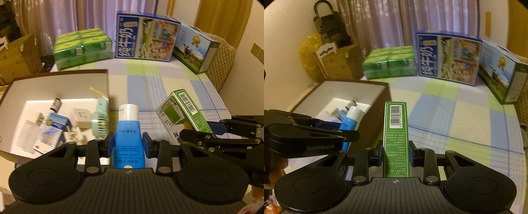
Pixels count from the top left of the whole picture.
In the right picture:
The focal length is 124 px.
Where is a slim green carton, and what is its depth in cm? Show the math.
Location: (395, 131)
Opposite edges: (383, 139), (408, 139)
Span in pixels = 408 - 383 = 25 px
True span ~ 2.7 cm
Depth = focal length * true span / span in pixels = 124 * 2.7 / 25 = 13.4 cm
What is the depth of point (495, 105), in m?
0.388
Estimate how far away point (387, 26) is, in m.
1.299
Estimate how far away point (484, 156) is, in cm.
27.2
